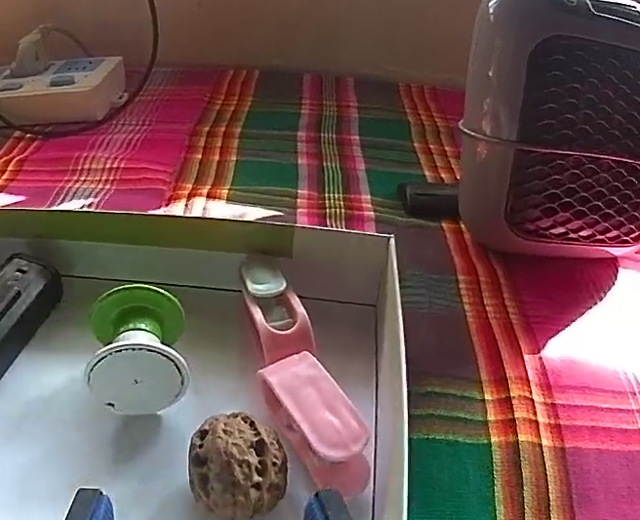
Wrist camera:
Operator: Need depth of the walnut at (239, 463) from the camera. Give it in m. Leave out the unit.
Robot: 0.153
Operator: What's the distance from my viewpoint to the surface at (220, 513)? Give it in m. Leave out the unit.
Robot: 0.152
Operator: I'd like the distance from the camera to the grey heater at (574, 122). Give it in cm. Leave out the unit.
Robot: 24.4
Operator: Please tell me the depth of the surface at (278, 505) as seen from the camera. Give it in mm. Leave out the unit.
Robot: 170
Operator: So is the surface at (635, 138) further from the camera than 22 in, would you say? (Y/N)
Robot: N.
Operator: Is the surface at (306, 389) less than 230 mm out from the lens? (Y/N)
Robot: Y.
